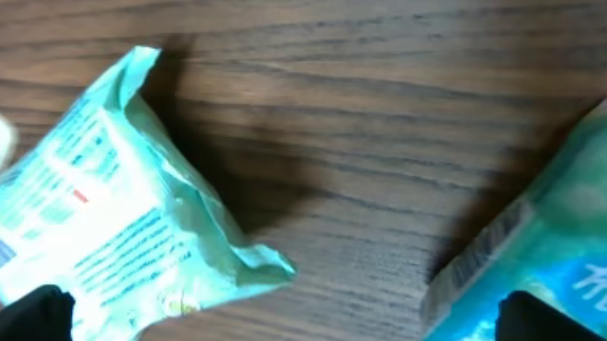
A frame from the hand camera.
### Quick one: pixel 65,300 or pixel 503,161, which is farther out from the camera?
pixel 503,161

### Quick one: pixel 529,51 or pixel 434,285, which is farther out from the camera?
pixel 434,285

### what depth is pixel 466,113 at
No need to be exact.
132 mm

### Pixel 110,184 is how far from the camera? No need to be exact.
138 mm

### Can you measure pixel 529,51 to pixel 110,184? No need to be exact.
113 mm

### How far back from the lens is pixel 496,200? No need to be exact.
138 mm

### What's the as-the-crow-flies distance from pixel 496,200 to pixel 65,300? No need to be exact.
106 mm

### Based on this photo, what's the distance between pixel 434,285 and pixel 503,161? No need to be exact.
39 mm

